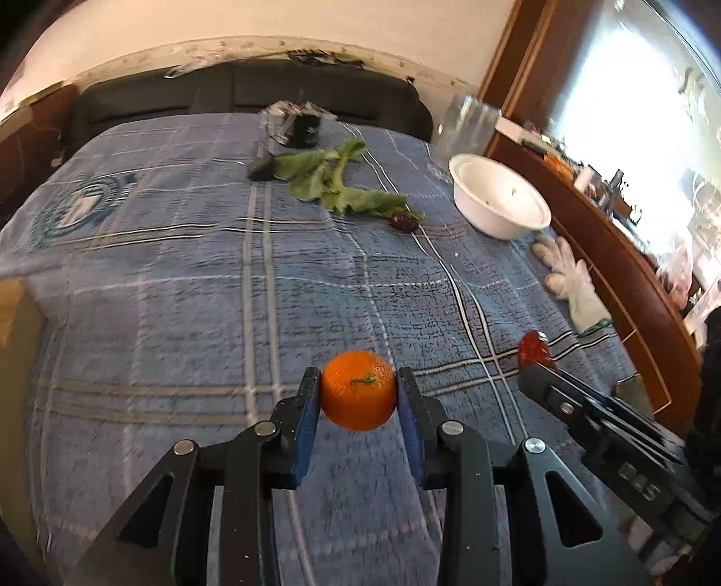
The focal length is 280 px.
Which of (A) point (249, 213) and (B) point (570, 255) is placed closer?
(A) point (249, 213)

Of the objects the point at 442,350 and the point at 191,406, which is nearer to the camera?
the point at 191,406

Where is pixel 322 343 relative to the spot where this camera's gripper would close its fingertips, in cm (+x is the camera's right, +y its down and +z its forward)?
(-2.1, -1.1, 3.0)

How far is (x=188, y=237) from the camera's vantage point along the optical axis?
0.614 feet

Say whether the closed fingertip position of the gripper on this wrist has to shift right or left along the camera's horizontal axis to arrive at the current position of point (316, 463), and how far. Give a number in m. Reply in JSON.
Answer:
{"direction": "left", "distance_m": 0.020}

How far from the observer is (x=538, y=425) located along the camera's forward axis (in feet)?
0.52

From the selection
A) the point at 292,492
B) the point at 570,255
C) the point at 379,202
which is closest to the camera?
the point at 292,492

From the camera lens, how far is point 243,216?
218 mm

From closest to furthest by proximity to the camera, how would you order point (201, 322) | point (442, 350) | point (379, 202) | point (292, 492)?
point (292, 492), point (201, 322), point (442, 350), point (379, 202)

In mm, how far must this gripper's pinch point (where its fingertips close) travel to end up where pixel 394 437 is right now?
42

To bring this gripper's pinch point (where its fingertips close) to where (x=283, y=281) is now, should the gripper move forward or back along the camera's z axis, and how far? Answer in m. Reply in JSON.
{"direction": "forward", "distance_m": 0.038}

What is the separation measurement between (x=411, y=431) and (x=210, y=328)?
124mm

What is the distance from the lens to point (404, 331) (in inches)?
7.23

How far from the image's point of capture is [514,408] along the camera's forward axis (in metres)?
0.16

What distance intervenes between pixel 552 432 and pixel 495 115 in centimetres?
42.9

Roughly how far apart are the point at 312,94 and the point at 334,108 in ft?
0.37

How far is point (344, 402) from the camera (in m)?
0.10

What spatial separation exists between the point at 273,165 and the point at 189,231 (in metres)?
0.12

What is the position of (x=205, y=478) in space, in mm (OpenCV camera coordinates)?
(-46, 53, 62)

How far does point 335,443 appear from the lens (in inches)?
4.99

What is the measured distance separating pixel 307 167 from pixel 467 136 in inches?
10.28

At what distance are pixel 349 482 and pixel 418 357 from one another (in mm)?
90

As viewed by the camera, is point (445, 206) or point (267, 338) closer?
point (267, 338)

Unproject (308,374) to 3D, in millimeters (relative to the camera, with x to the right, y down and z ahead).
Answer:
(-21, 30, 113)

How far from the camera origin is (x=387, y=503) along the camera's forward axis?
0.363 feet

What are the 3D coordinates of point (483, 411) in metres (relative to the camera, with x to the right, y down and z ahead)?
(0.081, 0.071, 0.157)

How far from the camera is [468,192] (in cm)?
27.2
